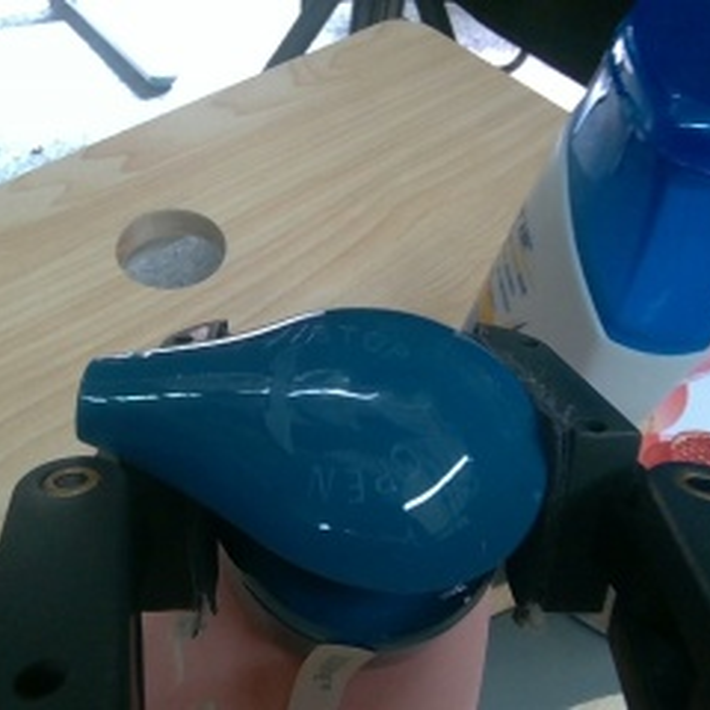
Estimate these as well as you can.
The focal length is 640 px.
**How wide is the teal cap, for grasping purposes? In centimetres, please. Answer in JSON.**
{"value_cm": 4.3}

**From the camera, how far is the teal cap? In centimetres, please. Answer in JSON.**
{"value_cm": 7.2}

